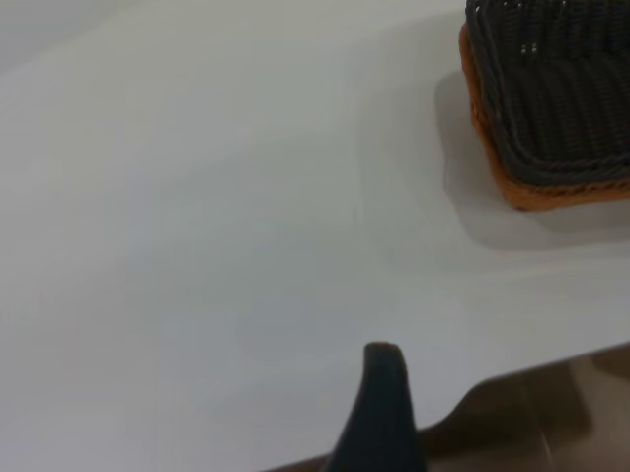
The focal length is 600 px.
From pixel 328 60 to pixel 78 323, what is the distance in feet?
1.211

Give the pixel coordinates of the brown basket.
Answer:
[552, 193]

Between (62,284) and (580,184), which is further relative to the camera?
(62,284)

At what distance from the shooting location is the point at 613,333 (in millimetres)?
524

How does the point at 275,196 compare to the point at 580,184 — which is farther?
the point at 275,196

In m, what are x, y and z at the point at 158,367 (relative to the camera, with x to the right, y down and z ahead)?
(-0.137, 0.116, 0.533)

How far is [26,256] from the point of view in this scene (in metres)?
0.583

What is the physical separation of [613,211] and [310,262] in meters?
0.288

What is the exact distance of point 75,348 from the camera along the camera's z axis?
54.4 centimetres

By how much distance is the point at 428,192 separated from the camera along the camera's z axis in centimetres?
58.9

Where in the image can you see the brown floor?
[533,425]

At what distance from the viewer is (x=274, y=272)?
56.3cm

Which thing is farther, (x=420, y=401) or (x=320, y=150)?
(x=320, y=150)

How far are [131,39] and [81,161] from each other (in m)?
0.159

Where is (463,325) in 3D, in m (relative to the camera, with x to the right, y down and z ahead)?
(0.131, 0.079, 0.532)

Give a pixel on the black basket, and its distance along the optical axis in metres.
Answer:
(562,88), 0.579 metres

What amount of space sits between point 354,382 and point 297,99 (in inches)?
11.90

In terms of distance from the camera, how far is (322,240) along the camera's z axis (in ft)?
1.883

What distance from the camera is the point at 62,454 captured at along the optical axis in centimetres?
50.8

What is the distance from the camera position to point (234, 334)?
541 mm
